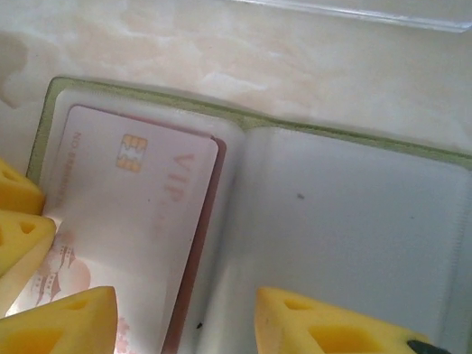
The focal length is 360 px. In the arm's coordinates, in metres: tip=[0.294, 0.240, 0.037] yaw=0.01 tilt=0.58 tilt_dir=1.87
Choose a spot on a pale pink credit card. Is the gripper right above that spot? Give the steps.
Pale pink credit card: pixel (140, 195)
Spot straight below the gripper: (197, 289)
Offset right in the image ≈ -0.019 m
Offset up in the image ≈ 0.030 m
Image right, in the arm's axes = (cos(yaw), sin(yaw)) = (cos(0.01), sin(0.01)) = (1.000, 0.010)
Image up, in the arm's axes = (-sin(yaw), cos(yaw)) = (-0.010, 1.000)
Move = offset right × image right + offset up × image up = -0.019 × (1.000, 0.010) + 0.030 × (-0.010, 1.000) = (-0.019, 0.030) m
New position = tip + move = (0.294, 0.240) + (-0.019, 0.030) = (0.275, 0.270) m
Length of the move = √((-0.019)² + 0.030²) = 0.036 m
Lined up (within 0.02 m)? 0.036 ≥ 0.02, so no
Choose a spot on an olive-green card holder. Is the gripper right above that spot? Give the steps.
Olive-green card holder: pixel (167, 99)
Spot straight below the gripper: (197, 289)
Offset right in the image ≈ -0.011 m
Offset up in the image ≈ 0.064 m
Image right, in the arm's axes = (cos(yaw), sin(yaw)) = (cos(0.01), sin(0.01)) = (1.000, 0.010)
Image up, in the arm's axes = (-sin(yaw), cos(yaw)) = (-0.010, 1.000)
Move = offset right × image right + offset up × image up = -0.011 × (1.000, 0.010) + 0.064 × (-0.010, 1.000) = (-0.012, 0.064) m
New position = tip + move = (0.294, 0.240) + (-0.012, 0.064) = (0.282, 0.304) m
Length of the move = √((-0.012)² + 0.064²) = 0.065 m
Lined up (within 0.02 m)? 0.065 ≥ 0.02, so no
